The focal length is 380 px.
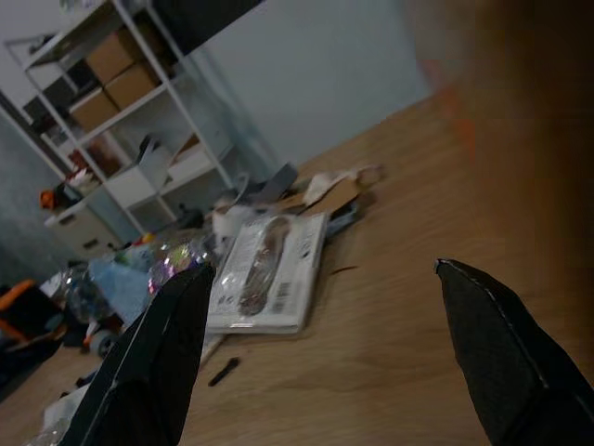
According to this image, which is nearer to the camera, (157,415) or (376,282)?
(157,415)

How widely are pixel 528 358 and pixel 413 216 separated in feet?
0.969

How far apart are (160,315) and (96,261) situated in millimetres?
320

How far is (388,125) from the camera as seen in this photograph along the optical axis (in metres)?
0.594

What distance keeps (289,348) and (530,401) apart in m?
0.244

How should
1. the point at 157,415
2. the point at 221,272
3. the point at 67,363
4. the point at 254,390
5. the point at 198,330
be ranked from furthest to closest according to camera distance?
the point at 67,363 → the point at 221,272 → the point at 254,390 → the point at 198,330 → the point at 157,415

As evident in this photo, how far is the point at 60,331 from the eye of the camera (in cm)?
58.4

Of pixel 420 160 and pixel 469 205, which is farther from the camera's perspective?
pixel 420 160

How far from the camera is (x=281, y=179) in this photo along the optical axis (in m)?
0.541

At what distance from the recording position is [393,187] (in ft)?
1.376

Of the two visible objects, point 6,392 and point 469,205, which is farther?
point 6,392

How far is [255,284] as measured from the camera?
352 millimetres

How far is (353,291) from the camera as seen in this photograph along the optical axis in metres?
0.311

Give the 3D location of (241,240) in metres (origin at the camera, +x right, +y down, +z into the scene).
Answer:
(-0.061, 0.025, 0.410)

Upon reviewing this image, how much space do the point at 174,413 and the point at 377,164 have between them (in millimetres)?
447

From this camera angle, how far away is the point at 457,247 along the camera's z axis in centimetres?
28.9

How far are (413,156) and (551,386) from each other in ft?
1.374

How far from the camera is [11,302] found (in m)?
0.566

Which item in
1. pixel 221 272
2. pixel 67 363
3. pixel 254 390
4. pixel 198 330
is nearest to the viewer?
pixel 198 330

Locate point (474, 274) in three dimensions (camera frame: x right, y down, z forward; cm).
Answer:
(4.3, 1.4, 9.1)

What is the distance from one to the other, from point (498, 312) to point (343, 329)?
0.213 m

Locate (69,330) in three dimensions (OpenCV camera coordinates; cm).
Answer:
(-29.5, 14.6, 48.0)

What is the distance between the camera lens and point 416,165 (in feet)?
1.418
